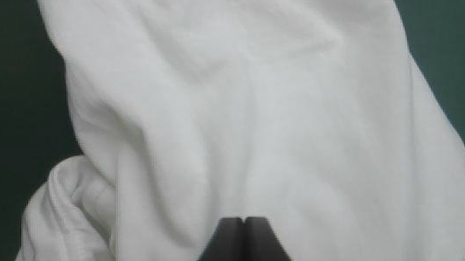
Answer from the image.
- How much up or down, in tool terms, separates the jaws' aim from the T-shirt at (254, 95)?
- The T-shirt at (254, 95) is 1.9 cm up.
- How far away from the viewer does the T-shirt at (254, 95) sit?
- Estimated at 19.7 cm.
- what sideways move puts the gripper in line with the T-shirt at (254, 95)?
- 0.5 cm right, roughly.
